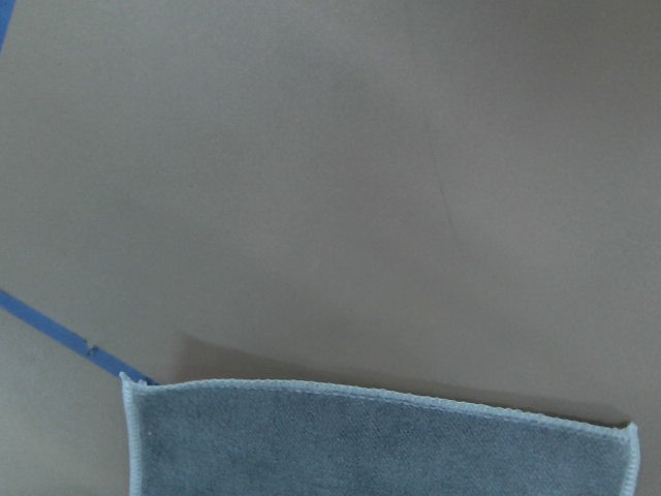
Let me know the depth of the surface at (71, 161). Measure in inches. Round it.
Roughly 10 in.
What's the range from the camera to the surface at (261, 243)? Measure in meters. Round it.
The depth is 0.23 m.
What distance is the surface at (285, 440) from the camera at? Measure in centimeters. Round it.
About 25 cm.
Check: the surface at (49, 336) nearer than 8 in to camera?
no
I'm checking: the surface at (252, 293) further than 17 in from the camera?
no
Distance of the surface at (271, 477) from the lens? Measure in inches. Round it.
Roughly 10 in.
